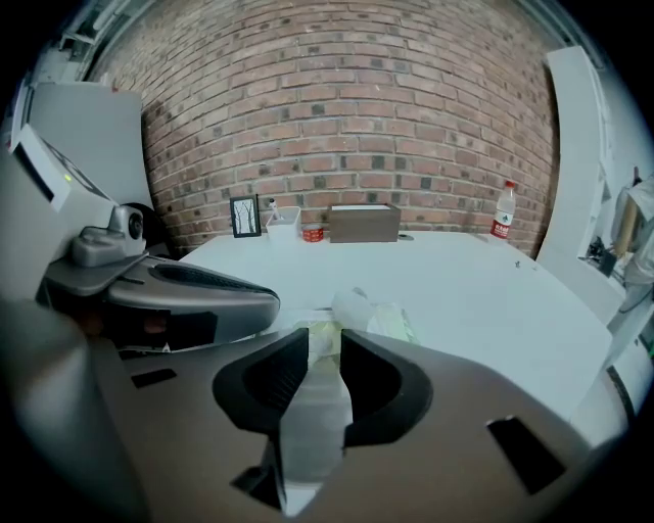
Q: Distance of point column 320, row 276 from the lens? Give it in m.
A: 0.31 metres
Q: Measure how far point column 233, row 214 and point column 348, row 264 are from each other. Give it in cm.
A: 46 centimetres
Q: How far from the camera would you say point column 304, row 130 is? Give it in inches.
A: 16 inches
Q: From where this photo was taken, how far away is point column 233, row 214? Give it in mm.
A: 510 millimetres
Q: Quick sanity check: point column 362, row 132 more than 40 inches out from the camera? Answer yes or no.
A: no
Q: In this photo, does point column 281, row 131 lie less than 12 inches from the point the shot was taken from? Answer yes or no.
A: no
